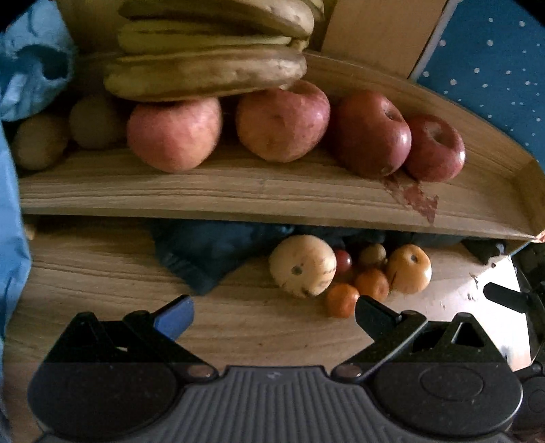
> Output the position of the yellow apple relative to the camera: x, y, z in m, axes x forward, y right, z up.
(0.200, 0.118, -0.030)
